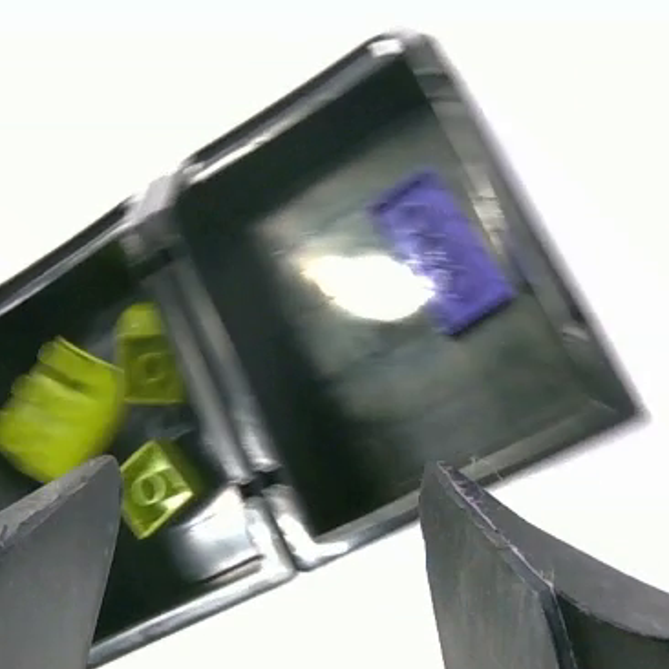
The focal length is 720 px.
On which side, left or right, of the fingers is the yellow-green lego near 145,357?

Left

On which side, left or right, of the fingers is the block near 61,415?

Left

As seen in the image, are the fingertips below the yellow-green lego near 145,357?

Yes

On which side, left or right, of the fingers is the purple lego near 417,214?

Right

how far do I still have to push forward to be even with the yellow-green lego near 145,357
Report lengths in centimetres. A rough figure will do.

13 cm

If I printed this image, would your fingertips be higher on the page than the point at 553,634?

Yes

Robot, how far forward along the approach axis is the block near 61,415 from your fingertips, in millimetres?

91 mm

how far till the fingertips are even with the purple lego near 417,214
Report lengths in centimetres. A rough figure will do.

17 cm

